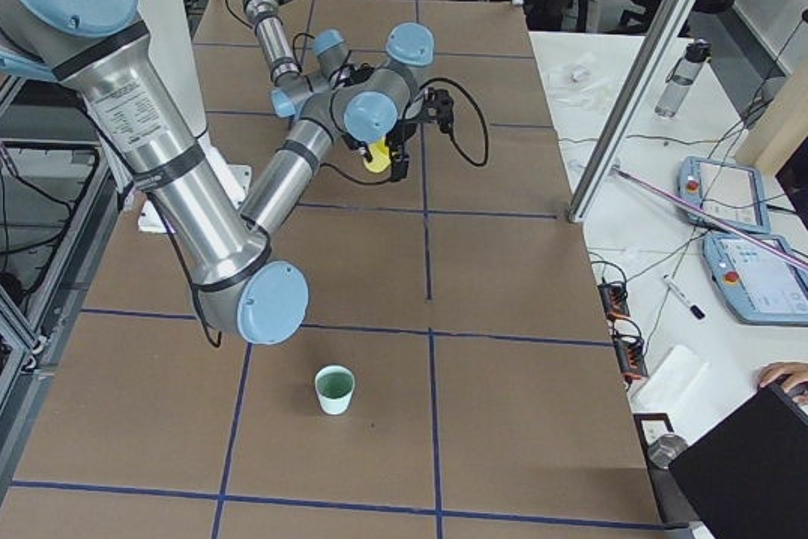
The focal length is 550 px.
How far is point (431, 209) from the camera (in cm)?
147.3
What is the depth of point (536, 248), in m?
1.396
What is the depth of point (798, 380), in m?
1.224
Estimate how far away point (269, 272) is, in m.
0.733
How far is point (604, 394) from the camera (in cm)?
115.1
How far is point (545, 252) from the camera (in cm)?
138.9
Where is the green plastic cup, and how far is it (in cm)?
(334, 383), 112.5 cm
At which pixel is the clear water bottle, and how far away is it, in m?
(685, 69), 1.803 m
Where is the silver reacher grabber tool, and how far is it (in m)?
(793, 257), 1.499 m
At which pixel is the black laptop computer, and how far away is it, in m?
(748, 473), 0.822 m
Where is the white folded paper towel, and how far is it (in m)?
(670, 388), 1.262 m
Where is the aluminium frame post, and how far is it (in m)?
(669, 18), 1.020 m
